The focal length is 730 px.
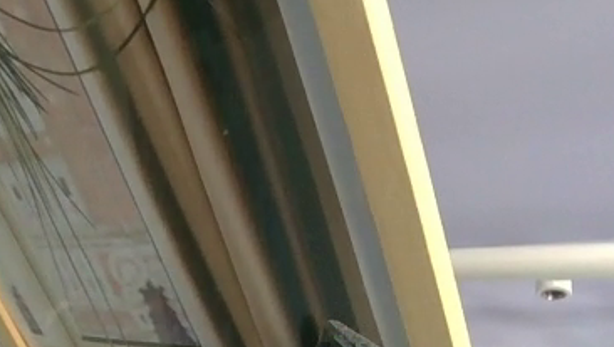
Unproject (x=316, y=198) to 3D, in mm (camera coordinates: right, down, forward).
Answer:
(3, 11, 321)

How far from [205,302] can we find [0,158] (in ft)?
0.46

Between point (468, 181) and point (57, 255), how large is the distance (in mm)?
782

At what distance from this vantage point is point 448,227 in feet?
3.89

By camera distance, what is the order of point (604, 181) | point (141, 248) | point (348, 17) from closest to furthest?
point (348, 17), point (141, 248), point (604, 181)

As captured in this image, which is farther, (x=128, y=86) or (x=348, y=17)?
(x=128, y=86)

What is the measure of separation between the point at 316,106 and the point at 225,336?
157 mm

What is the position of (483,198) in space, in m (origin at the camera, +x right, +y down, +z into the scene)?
(0.247, 0.039, 1.123)

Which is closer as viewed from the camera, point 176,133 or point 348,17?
point 348,17

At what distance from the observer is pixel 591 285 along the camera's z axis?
1102 mm

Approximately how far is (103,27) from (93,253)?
0.479 feet

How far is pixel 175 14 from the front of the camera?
0.979 ft

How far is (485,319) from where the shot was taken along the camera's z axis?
1.12m

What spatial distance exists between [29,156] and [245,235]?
0.13m

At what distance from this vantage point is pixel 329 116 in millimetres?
298

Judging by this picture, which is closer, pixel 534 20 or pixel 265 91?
pixel 265 91

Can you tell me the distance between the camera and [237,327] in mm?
386

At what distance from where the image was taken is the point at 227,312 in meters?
0.38

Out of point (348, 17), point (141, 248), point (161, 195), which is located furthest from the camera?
point (141, 248)

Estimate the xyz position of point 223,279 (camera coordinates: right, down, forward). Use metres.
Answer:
(-0.043, 0.054, 0.370)

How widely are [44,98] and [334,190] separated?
0.15 m

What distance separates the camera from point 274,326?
1.226ft

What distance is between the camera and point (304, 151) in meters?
0.31
